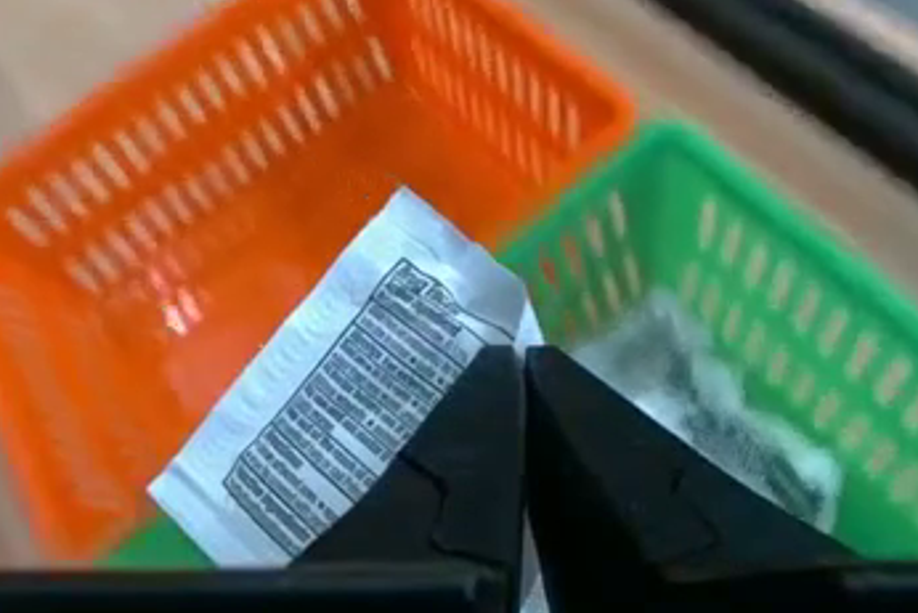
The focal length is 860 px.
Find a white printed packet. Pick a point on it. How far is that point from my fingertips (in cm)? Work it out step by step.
Where the fingertips would meet: at (529, 376), depth ≈ 10.9 cm
White printed packet: at (340, 391), depth ≈ 11.1 cm
Forward = object depth - fingertip depth = 11.1 - 10.9 = 0.2 cm
Right of the fingertips ≈ -2.4 cm
Down from the fingertips ≈ 0.2 cm
Distance = √(forward² + right² + down²) = √(0.2² + (-2.4)² + 0.2²) = 2.4 cm
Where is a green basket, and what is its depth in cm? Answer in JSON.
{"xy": [831, 378], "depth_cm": 18.2}
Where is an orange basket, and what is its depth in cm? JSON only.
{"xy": [248, 176], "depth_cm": 26.8}
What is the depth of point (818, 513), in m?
0.18
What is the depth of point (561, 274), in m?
0.20
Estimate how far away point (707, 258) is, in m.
0.20
